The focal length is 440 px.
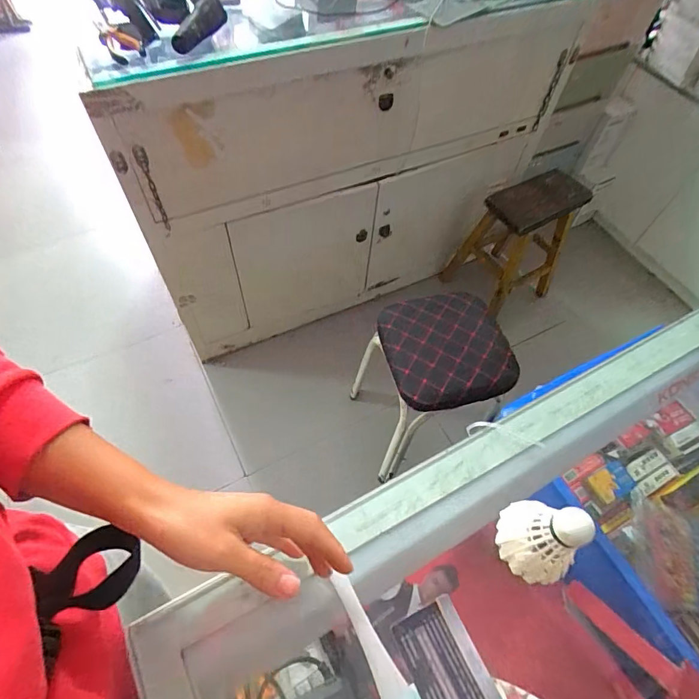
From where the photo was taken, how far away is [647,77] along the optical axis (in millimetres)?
1468

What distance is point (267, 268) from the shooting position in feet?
3.989

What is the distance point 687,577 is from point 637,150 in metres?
1.622

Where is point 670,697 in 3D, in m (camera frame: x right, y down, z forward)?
(0.314, 0.341, 0.428)

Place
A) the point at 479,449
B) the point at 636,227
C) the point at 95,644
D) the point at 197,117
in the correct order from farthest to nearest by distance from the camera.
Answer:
the point at 636,227
the point at 197,117
the point at 479,449
the point at 95,644

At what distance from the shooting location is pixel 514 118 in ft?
4.004

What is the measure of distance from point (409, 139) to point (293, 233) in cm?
37.8

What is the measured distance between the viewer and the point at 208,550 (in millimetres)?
266

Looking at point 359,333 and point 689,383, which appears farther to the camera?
point 359,333

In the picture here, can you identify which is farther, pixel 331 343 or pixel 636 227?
pixel 636 227

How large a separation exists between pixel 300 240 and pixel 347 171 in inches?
8.40

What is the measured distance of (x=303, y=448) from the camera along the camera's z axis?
1.431m

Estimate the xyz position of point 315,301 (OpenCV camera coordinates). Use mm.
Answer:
(-109, -155, 1406)

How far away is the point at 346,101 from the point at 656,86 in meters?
1.216

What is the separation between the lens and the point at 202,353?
1420mm

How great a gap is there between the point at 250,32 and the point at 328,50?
0.442m

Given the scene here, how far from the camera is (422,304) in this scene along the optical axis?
1038 mm

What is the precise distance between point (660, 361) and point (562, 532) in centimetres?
28.7

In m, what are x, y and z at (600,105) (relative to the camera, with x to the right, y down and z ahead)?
(0.880, -0.857, 1.533)

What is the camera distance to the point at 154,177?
0.900 meters

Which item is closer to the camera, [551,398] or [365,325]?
[551,398]

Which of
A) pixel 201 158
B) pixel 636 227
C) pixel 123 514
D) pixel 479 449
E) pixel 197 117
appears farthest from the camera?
pixel 636 227

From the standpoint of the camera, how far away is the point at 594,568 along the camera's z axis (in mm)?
524
